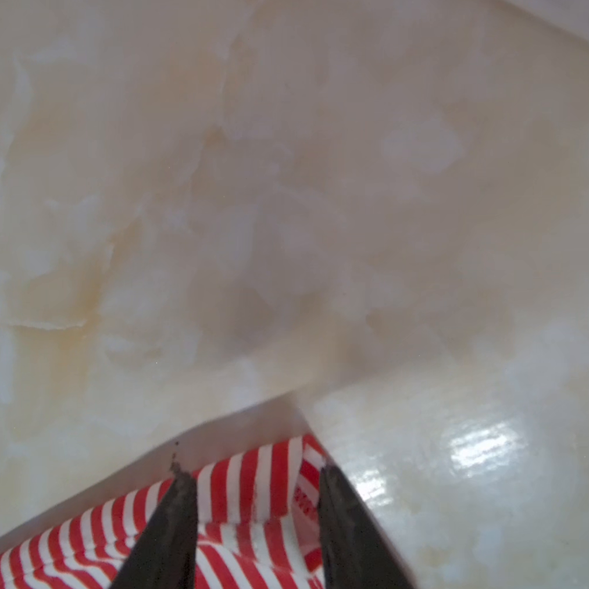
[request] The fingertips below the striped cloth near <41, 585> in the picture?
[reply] No.
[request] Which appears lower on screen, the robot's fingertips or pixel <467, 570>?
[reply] Pixel <467, 570> is lower in the image.
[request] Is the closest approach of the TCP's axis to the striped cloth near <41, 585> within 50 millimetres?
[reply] no
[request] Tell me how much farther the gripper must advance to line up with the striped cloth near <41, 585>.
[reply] Ignoring sideways offset, the striped cloth near <41, 585> is ahead of the fingertips along the approach axis by 0.015 metres.
